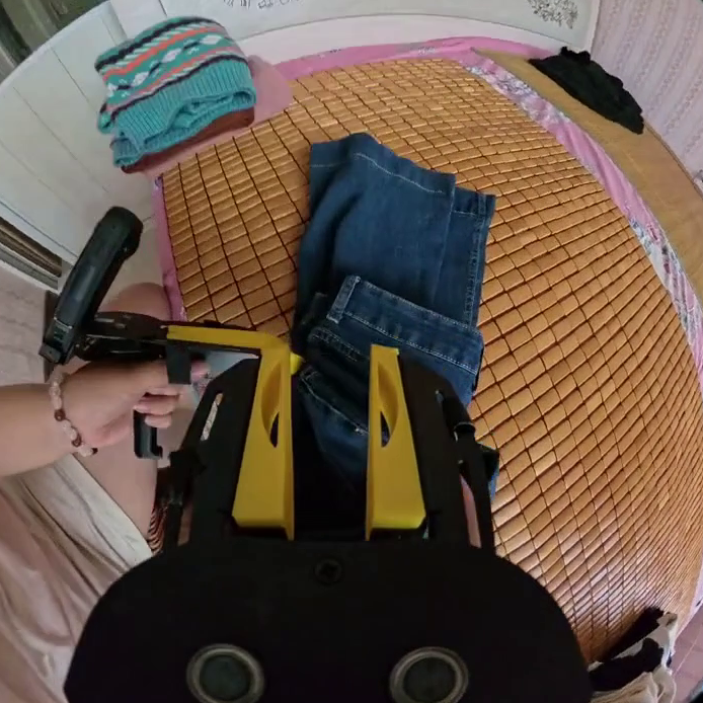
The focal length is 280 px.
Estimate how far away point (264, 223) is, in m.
0.402
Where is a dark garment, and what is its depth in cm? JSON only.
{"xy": [391, 252], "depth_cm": 34.9}
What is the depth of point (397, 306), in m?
0.301
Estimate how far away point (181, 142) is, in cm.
37.5
